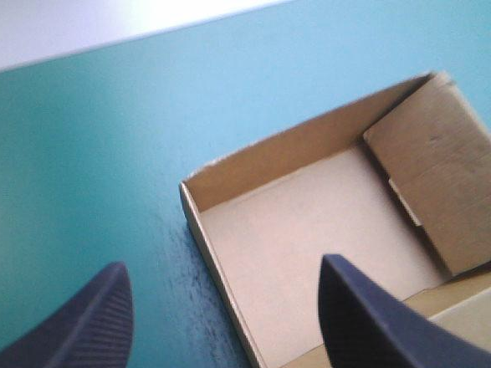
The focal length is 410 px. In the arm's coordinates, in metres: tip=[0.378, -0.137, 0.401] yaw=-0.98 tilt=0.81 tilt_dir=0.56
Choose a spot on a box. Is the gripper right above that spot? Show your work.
Box: at (380, 181)
Going straight down, the gripper lands at: (218, 352)
Error right in the picture: about 0.198 m
Error up in the picture: about 0.182 m
Picture right, in the arm's axes = (cos(yaw), sin(yaw)) = (cos(-0.98), sin(-0.98)) = (0.557, -0.830)
Picture up, in the arm's axes = (-sin(yaw), cos(yaw)) = (0.830, 0.557)
Move = error right * picture right + error up * picture up = 0.198 * (0.557, -0.830) + 0.182 * (0.830, 0.557) = (0.261, -0.063) m
Target = tip + move = (0.378, -0.137) + (0.261, -0.063) = (0.639, -0.200) m
Distance to move = sqrt(0.261^2 + (-0.063)^2) = 0.268 m
Lined up (within 0.02 m)? 0.268 >= 0.02, so no
